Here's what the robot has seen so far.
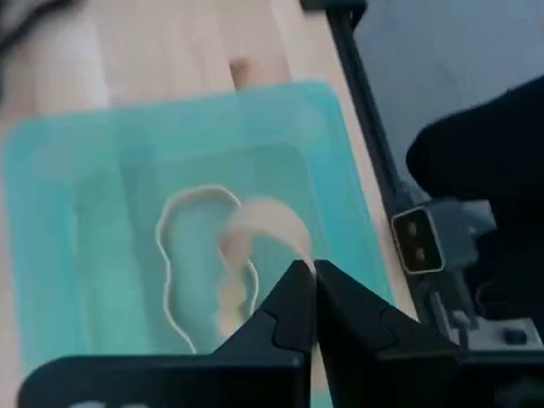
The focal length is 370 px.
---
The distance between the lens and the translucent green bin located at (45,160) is 24.3 cm.
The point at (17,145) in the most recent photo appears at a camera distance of 19.6 cm.
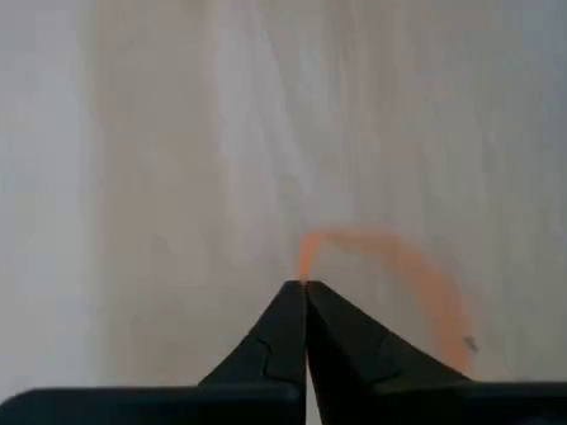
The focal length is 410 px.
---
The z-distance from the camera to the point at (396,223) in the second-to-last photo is 25.4 cm.
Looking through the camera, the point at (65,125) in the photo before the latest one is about 19.3 cm away.
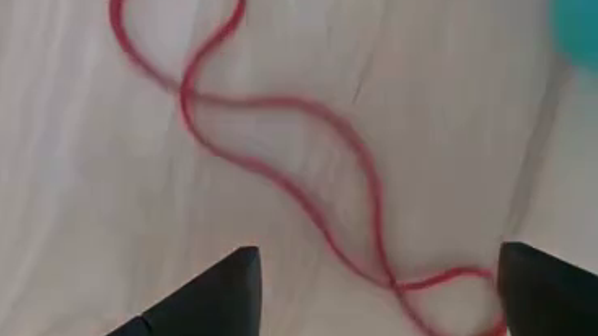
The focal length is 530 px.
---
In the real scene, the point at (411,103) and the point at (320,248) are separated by 4.5 cm, point to point.
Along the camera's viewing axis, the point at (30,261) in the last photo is 14.3 cm out.
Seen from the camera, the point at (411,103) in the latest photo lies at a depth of 13.8 cm.
